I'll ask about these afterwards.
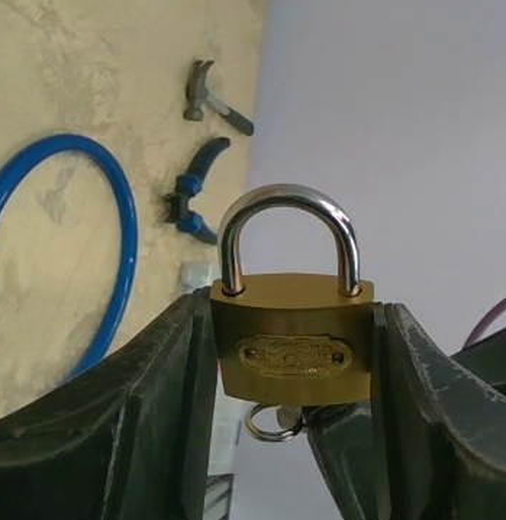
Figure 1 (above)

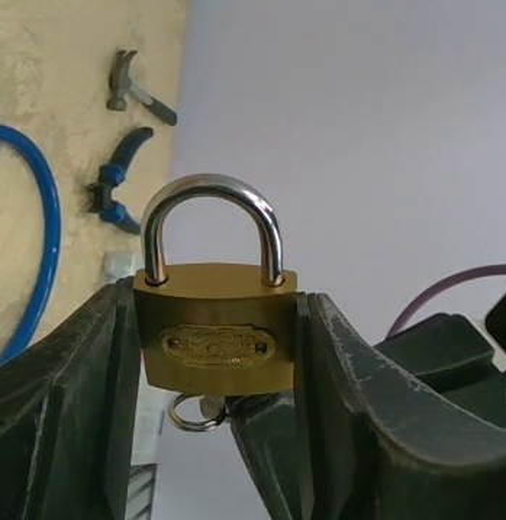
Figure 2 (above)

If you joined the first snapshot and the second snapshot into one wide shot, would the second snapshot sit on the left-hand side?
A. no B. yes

A

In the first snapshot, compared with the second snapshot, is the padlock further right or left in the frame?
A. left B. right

B

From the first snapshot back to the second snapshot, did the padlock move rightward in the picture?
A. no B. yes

A

